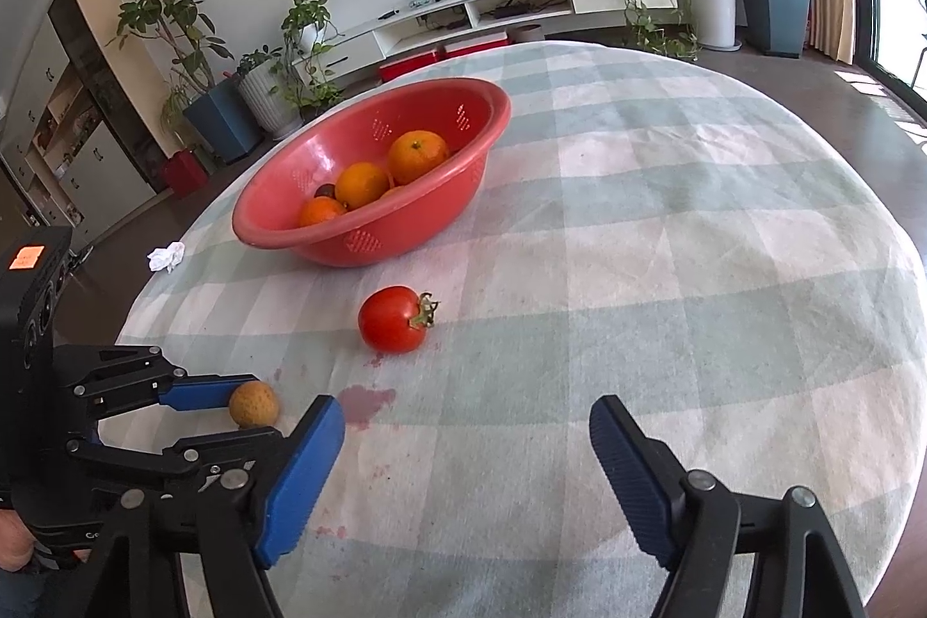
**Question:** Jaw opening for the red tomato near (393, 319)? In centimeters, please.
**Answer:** 3.2 centimeters

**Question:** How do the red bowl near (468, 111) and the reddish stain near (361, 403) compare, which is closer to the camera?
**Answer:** The reddish stain

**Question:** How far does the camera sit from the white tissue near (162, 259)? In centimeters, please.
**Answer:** 33.7 centimeters

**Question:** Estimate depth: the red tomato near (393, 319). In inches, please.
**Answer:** 6.8 inches

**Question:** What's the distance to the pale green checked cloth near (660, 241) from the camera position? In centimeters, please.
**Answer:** 18.0 centimeters

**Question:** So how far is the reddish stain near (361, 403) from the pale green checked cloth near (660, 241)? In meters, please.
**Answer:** 0.167 meters

